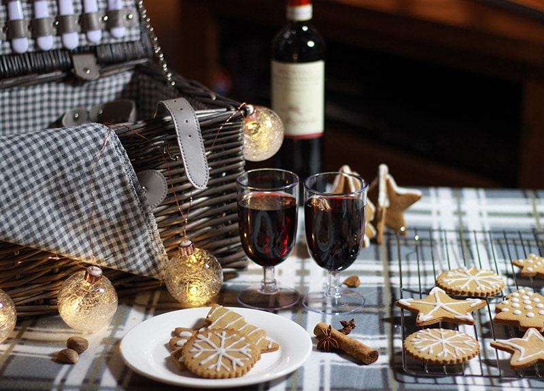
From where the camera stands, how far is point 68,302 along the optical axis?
91 centimetres

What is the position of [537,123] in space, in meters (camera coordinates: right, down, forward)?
(0.78, -0.21, 2.02)

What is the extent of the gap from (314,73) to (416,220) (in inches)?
13.2

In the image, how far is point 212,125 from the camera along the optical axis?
40.8 inches

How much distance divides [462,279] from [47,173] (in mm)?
609

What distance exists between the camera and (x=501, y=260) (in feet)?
3.70

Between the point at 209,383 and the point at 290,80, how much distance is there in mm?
635

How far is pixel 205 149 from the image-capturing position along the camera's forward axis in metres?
1.04

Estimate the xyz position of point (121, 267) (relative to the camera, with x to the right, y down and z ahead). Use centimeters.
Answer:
(-22, 10, 100)

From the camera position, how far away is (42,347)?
90 centimetres

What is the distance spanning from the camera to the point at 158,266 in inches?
40.4

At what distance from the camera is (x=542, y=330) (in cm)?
89

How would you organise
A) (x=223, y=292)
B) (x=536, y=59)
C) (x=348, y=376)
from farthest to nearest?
(x=536, y=59) → (x=223, y=292) → (x=348, y=376)

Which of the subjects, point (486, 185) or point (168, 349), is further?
point (486, 185)

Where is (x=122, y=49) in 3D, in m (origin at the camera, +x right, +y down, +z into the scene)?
(-0.30, -0.29, 1.38)

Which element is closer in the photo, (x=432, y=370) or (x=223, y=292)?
(x=432, y=370)

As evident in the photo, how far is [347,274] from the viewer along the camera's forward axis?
1101mm

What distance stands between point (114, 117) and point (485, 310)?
79 cm

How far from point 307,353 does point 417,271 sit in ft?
1.08

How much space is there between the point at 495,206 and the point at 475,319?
0.46 m

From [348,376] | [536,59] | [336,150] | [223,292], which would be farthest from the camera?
[336,150]

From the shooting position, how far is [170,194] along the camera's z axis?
3.37ft

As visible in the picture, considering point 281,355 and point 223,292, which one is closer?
point 281,355
